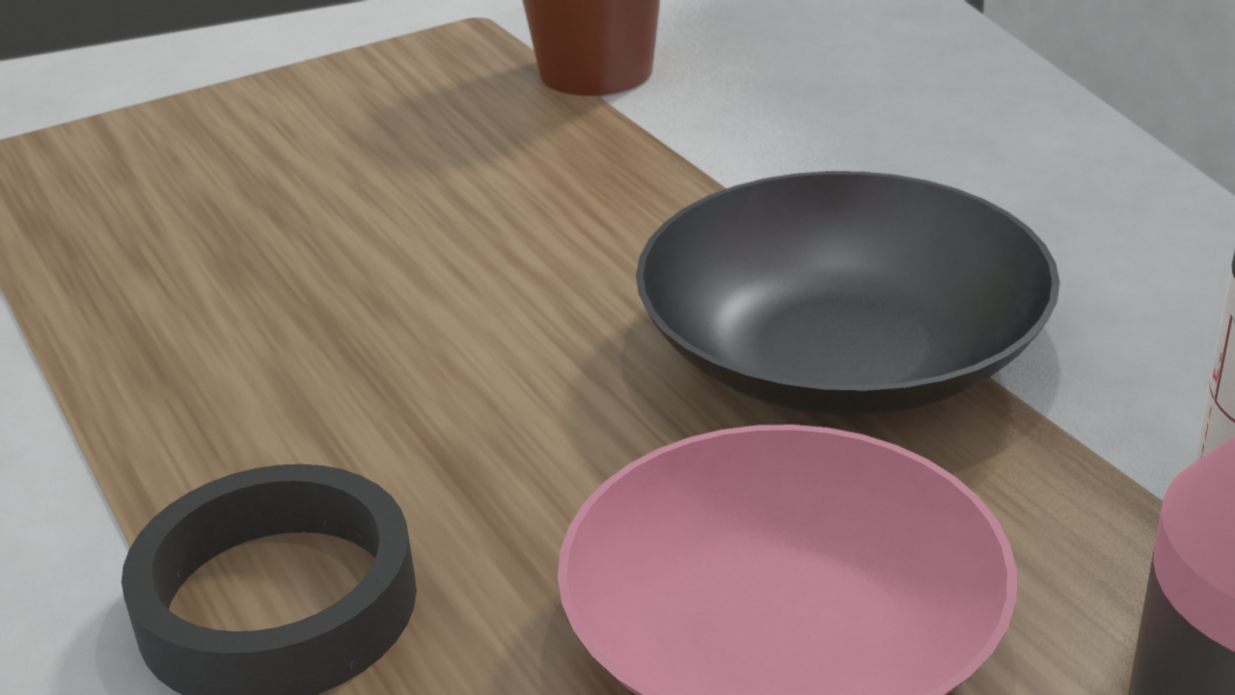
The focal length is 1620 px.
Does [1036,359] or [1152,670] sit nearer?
[1152,670]

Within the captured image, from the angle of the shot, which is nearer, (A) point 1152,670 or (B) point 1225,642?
(B) point 1225,642

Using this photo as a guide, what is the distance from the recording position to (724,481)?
1.882 feet

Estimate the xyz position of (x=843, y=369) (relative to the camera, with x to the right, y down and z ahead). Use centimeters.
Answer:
(9.1, 0.9, 65.1)

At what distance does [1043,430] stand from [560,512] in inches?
7.38

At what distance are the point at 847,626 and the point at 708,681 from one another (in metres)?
0.052

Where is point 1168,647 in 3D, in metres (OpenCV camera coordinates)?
(0.140, 0.076, 0.411)

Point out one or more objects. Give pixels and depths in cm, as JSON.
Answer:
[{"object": "bowl", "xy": [847, 290], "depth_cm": 70.0}]

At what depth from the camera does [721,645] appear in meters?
0.526

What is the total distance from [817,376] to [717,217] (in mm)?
95

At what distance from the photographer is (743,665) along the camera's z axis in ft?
1.699

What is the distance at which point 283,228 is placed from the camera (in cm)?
77.9

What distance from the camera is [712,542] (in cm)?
56.4

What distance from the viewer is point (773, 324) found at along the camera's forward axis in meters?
0.681

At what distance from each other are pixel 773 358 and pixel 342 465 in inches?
7.01

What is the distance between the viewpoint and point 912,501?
1.824 feet

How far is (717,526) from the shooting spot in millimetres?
568

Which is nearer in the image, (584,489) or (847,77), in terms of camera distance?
(584,489)
